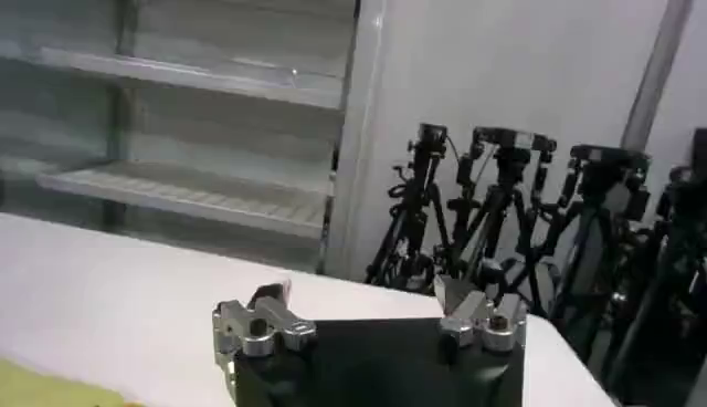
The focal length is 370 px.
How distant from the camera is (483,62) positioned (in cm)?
140.1

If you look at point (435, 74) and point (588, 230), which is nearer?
point (588, 230)

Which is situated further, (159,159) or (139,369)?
(159,159)

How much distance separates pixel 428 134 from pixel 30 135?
46.76 inches

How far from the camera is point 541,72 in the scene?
1404 mm

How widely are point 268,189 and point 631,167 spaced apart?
114.0 centimetres

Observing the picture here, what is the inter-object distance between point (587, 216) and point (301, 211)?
2.893 ft

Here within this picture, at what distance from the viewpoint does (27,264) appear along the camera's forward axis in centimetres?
48.5

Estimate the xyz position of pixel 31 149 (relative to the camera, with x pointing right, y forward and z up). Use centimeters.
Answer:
(-99.1, 109.8, 18.4)

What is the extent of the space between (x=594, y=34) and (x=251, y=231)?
4.961 ft

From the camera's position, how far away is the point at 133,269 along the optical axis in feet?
1.706

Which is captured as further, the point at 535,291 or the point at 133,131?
the point at 133,131

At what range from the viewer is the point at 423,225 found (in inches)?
40.18

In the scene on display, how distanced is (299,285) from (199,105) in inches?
43.28

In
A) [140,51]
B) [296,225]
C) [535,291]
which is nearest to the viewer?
[296,225]

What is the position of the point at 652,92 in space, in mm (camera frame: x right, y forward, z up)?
(1133, 1391, 453)

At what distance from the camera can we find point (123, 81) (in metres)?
1.356

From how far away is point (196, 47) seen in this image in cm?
134.7

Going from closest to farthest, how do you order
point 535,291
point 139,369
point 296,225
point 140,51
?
point 139,369 → point 296,225 → point 535,291 → point 140,51

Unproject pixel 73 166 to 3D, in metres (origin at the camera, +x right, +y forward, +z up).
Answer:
(-0.978, 1.243, 0.151)

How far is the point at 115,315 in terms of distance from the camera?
410 millimetres

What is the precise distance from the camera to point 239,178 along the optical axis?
1.419m

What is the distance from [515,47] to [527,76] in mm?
122
